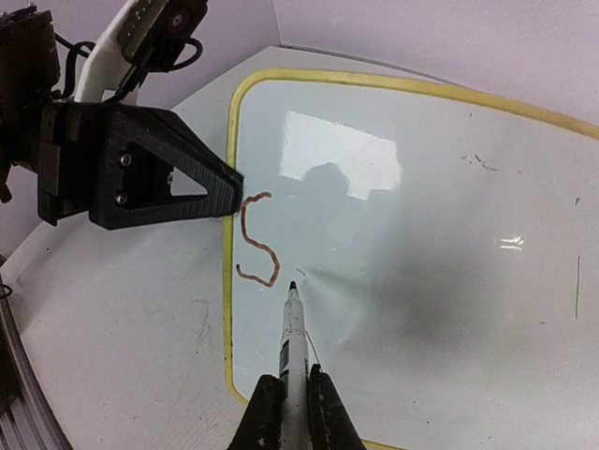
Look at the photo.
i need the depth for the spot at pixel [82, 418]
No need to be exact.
23 cm

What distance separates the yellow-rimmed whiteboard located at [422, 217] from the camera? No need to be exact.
13 cm

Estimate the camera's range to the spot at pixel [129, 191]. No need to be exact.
16 cm

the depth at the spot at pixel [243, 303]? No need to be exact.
18 cm

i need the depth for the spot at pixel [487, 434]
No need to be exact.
14 cm

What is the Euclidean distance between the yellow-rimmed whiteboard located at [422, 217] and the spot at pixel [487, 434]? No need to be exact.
15 cm

